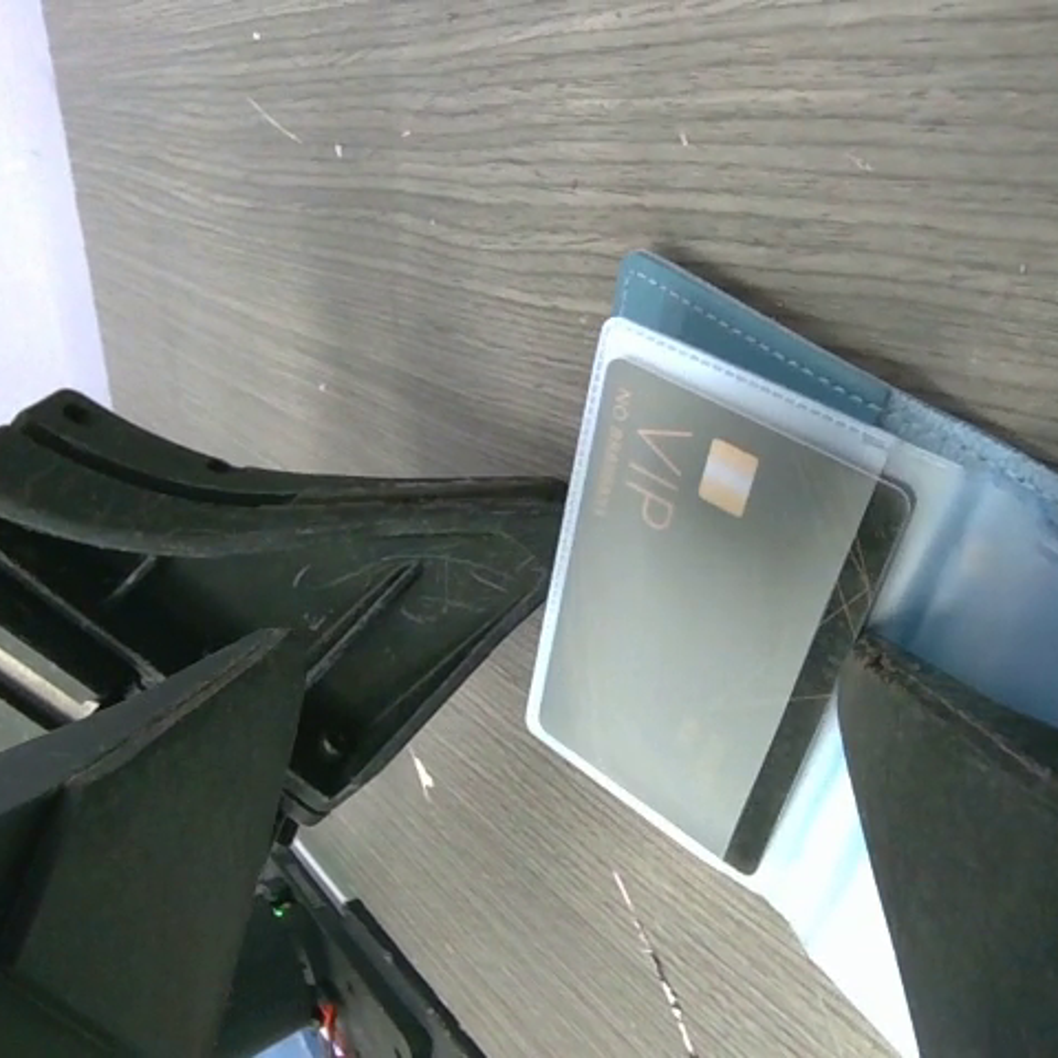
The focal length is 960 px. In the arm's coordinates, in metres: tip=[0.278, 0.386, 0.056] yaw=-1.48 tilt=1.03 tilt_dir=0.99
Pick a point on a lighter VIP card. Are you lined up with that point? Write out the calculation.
Lighter VIP card: pixel (732, 530)
Going straight down, the gripper lands at: (674, 620)
Error right in the image ≈ 0.012 m
Error up in the image ≈ 0.018 m
Image right, in the arm's axes = (cos(yaw), sin(yaw)) = (cos(-1.48), sin(-1.48)) = (0.091, -0.996)
Image up, in the arm's axes = (-sin(yaw), cos(yaw)) = (0.996, 0.091)
Move = error right × image right + error up × image up = 0.012 × (0.091, -0.996) + 0.018 × (0.996, 0.091) = (0.019, -0.010) m
Target = tip + move = (0.278, 0.386) + (0.019, -0.010) = (0.297, 0.376) m
Distance to move = √(0.019² + (-0.010)²) = 0.021 m
Lined up (within 0.02 m)? 0.021 ≥ 0.02, so no
